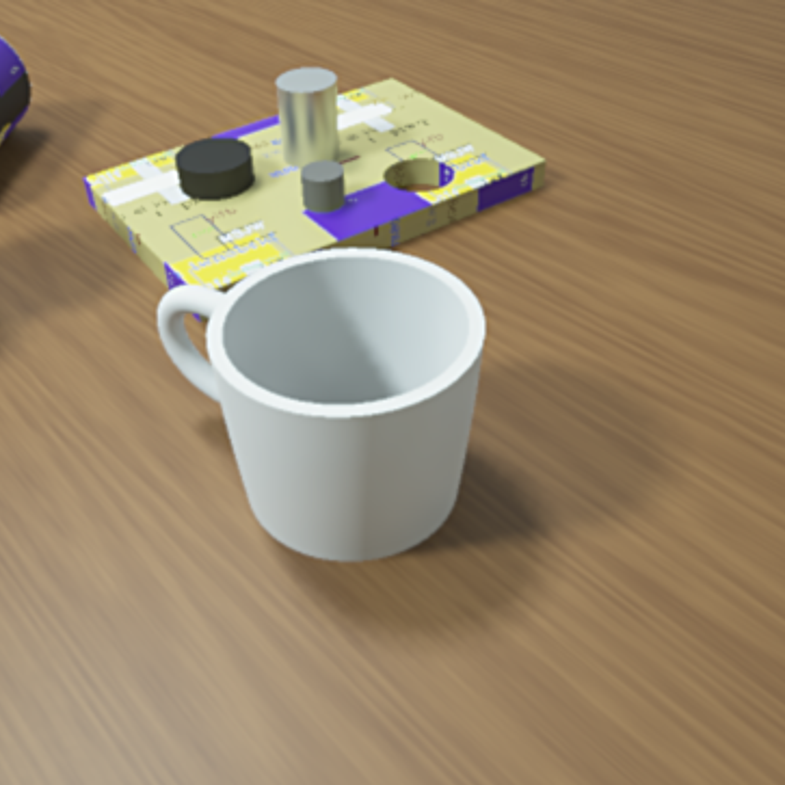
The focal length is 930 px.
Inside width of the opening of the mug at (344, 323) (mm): 78
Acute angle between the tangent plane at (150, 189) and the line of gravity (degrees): 90
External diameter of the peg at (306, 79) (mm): 31
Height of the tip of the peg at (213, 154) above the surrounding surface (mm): 16
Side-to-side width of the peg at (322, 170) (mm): 21
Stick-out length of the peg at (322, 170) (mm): 17
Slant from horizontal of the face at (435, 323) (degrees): 87
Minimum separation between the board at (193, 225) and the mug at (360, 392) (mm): 56
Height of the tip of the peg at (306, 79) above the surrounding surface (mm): 42
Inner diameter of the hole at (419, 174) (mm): 37
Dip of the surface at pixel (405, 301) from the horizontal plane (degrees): 87
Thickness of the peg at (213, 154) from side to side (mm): 40
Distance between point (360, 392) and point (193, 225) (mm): 148
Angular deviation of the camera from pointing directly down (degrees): 49
